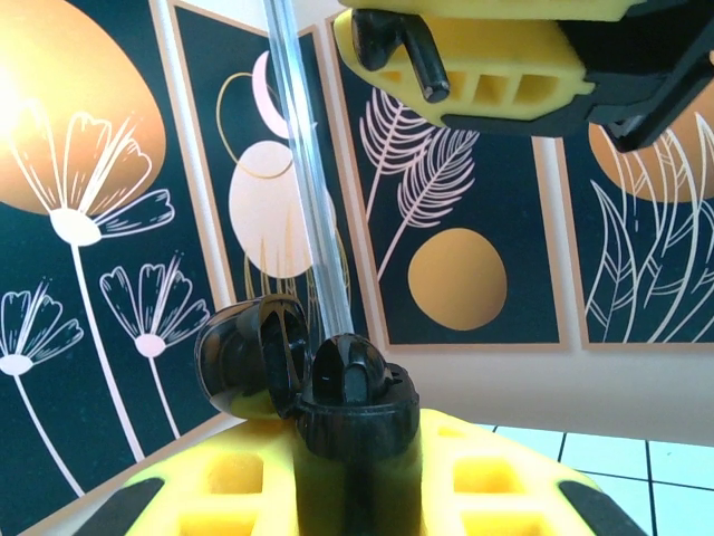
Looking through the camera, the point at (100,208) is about 53.8 cm away.
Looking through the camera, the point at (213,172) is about 69.0 cm away.
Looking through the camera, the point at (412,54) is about 10.0 cm away.
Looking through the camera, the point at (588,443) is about 60.2 cm away.
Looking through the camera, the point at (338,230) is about 87.7 cm away.
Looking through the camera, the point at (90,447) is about 50.1 cm away.
